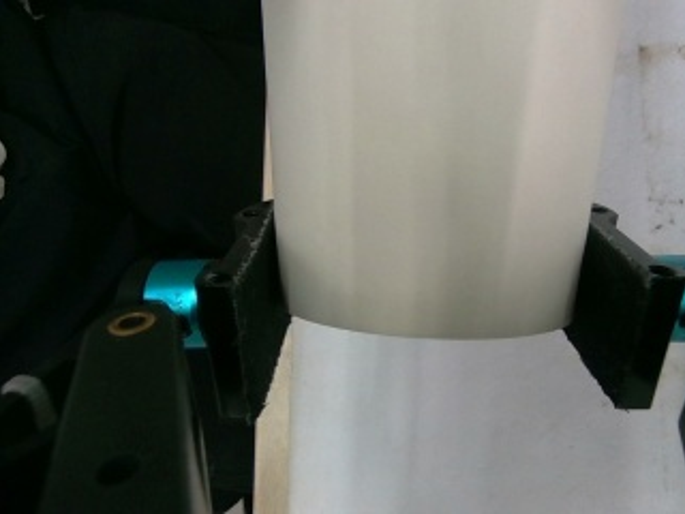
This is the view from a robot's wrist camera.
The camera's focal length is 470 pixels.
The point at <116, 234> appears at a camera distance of 339 millimeters.
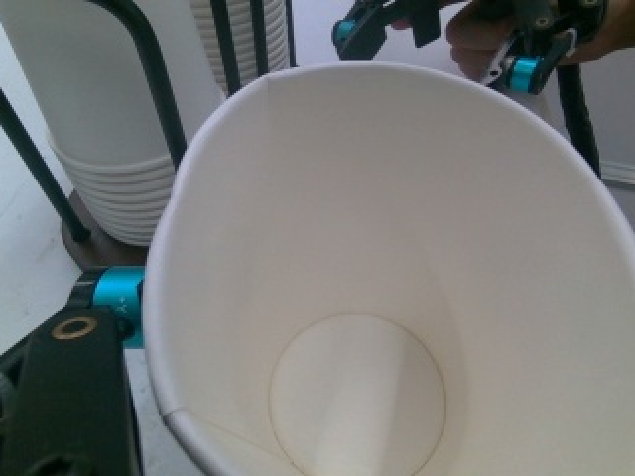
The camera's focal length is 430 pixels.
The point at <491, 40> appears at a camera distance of 243 millimeters.
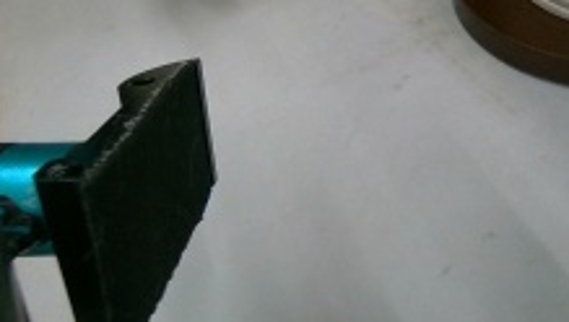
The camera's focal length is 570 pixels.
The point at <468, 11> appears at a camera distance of 177 millimeters.
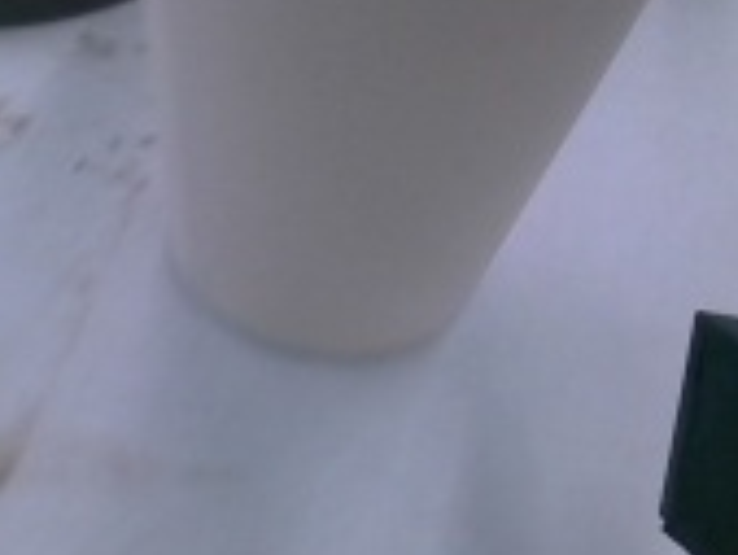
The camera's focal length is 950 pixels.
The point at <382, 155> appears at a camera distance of 119 millimeters.
